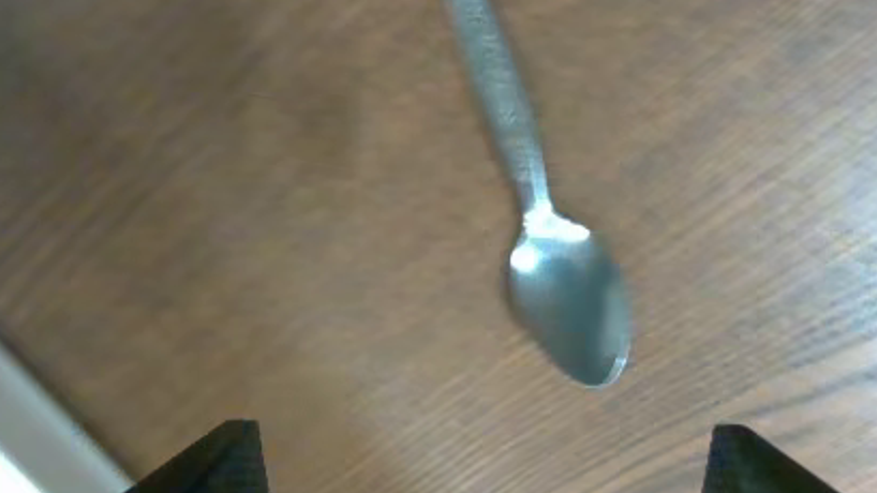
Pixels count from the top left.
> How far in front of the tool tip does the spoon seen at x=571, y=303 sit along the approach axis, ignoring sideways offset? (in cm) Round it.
9cm
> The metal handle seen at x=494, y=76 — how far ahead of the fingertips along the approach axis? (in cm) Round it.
11cm
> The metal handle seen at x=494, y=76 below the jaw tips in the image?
No
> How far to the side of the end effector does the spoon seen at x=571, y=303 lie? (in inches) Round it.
1in to the right
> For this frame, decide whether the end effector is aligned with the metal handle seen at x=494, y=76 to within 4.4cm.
Yes
